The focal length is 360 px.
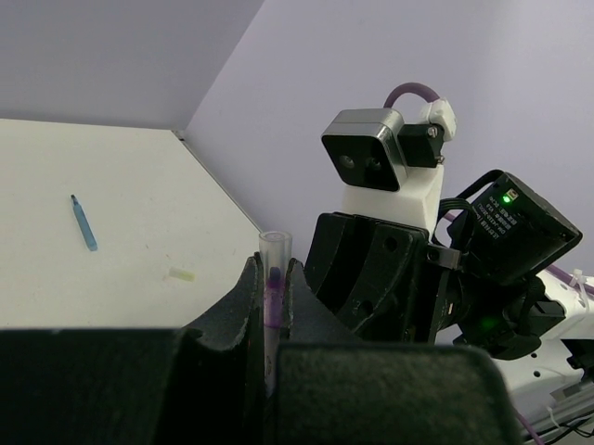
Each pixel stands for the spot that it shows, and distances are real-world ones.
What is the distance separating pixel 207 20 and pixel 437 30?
1.460 ft

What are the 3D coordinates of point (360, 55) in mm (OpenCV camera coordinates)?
(130, -340, 723)

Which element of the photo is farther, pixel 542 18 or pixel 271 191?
pixel 271 191

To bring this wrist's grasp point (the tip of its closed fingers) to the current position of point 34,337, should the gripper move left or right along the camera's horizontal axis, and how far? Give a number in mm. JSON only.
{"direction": "left", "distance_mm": 19}

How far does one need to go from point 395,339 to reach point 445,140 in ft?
0.356

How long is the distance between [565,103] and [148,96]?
2.576 feet

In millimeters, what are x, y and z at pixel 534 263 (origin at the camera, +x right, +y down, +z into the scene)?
(146, 24, 220)

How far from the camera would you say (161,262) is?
577 millimetres

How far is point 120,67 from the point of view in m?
0.668

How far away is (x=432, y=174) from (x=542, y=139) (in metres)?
0.554

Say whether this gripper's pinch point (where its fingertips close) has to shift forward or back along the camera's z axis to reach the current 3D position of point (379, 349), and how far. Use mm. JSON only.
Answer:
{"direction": "back", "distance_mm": 115}

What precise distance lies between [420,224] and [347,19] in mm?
670

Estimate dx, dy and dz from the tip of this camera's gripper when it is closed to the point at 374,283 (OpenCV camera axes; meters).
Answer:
(0.044, 0.010, 0.026)

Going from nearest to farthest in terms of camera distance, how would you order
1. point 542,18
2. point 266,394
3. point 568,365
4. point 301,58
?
point 266,394 → point 568,365 → point 542,18 → point 301,58

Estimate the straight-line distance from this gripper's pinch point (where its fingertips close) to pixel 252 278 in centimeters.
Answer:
3.2

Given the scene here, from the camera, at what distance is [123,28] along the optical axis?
61.2 cm

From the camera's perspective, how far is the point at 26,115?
611 millimetres

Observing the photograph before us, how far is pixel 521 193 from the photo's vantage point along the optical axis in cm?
21.8

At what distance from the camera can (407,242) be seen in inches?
6.79

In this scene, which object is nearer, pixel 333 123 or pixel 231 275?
pixel 333 123

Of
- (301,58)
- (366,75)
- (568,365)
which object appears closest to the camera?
(568,365)

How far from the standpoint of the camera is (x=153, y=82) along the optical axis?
2.475 feet

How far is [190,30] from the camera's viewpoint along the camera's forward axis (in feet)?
2.342

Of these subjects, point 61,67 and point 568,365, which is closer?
point 568,365

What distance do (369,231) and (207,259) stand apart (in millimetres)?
500

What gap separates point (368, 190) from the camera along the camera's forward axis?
21.3 centimetres

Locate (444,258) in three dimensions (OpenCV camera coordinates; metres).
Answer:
(0.072, 0.016, 0.177)
